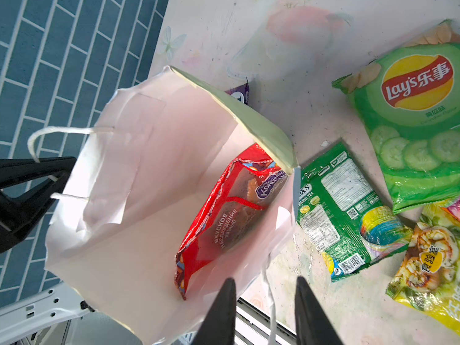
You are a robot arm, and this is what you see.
Ignoring sideways offset, the yellow packet at column 452, row 282 is ahead of the fingertips along the gripper's axis by 4.0 in.
The side offset from the fingertips to the yellow packet at column 452, row 282 works out to 9.1 in to the right.
